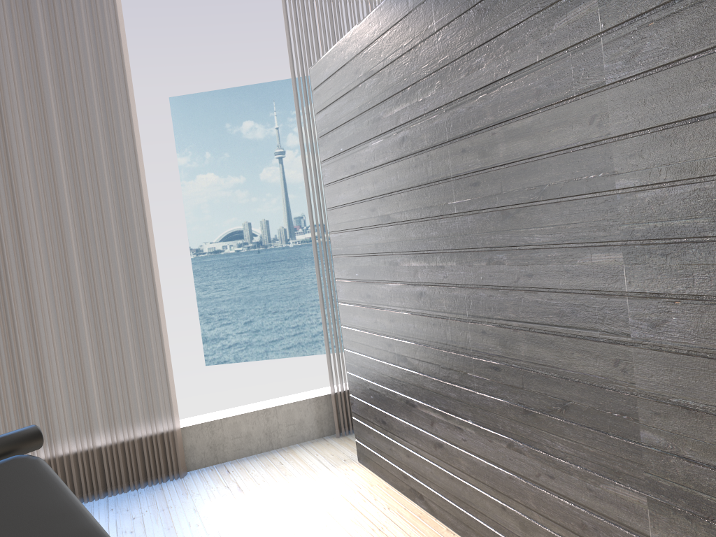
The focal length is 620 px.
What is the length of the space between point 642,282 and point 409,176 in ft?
3.78

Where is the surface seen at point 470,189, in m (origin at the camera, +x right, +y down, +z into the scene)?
(0.38, -0.26, 2.07)

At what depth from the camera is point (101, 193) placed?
3311 millimetres

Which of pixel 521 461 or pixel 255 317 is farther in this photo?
pixel 255 317

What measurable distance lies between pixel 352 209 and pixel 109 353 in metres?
1.55

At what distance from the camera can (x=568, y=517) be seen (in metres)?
1.84

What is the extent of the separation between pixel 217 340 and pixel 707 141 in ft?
112

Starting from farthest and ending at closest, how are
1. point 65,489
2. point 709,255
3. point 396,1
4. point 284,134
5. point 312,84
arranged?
1. point 284,134
2. point 312,84
3. point 396,1
4. point 65,489
5. point 709,255

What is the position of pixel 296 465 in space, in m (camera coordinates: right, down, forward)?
(-0.35, 1.10, 3.46)

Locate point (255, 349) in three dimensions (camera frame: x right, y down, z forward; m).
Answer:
(-5.58, 4.43, 33.76)

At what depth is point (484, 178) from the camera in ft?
6.55

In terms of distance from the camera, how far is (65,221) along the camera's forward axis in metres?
3.26

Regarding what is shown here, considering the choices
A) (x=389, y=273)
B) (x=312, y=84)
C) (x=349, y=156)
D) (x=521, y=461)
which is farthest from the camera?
(x=312, y=84)

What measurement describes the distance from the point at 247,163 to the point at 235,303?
7.60m

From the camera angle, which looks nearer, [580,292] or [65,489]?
[580,292]

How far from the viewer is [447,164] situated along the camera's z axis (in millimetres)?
2181

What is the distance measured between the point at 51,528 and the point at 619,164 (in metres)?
1.78

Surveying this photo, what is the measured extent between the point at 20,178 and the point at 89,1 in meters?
1.02

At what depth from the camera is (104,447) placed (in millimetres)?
3322

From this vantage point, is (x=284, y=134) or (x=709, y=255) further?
(x=284, y=134)

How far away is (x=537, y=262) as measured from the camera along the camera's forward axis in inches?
71.4

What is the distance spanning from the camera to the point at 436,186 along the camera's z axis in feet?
7.44

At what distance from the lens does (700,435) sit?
1384mm
